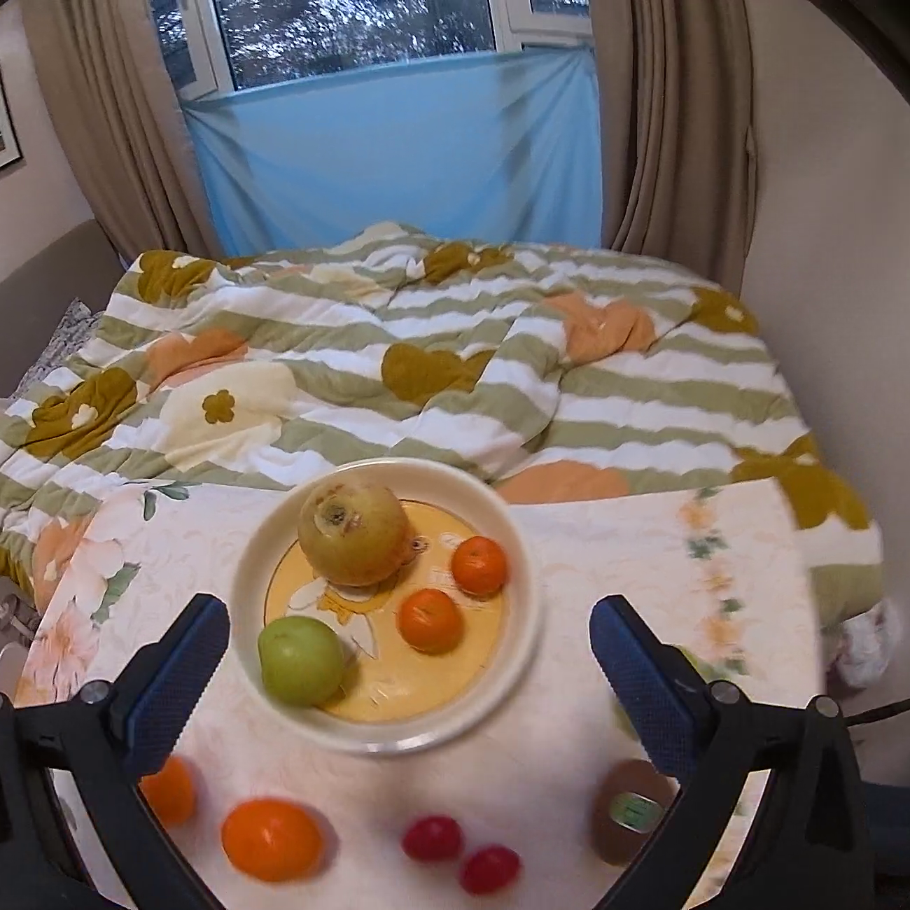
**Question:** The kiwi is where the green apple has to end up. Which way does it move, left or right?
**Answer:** right

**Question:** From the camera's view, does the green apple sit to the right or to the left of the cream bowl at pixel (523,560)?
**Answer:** left

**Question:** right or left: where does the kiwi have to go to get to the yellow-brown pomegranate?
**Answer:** left

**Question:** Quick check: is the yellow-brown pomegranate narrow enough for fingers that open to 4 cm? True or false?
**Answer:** False.

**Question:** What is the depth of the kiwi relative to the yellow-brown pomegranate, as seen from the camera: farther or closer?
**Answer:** closer

